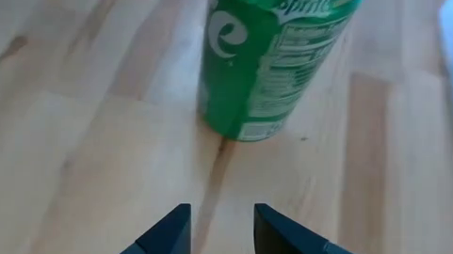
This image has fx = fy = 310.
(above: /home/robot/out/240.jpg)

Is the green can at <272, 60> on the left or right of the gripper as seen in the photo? right
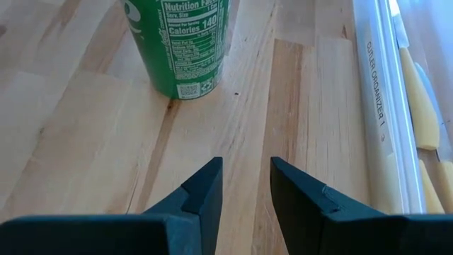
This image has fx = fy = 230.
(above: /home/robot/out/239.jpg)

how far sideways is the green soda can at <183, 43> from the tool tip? left: 3.6 cm
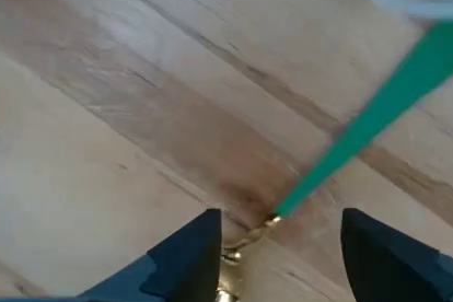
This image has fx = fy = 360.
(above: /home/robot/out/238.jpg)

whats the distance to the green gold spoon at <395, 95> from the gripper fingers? 5.5 cm
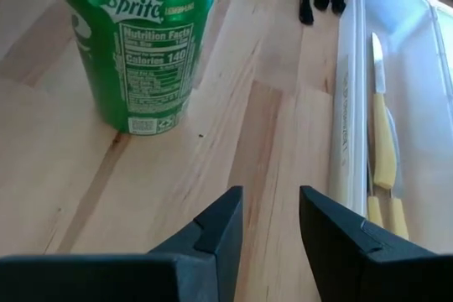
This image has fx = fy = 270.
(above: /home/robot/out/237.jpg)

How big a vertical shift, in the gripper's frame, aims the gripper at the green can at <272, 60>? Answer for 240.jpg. up: 5.2 cm
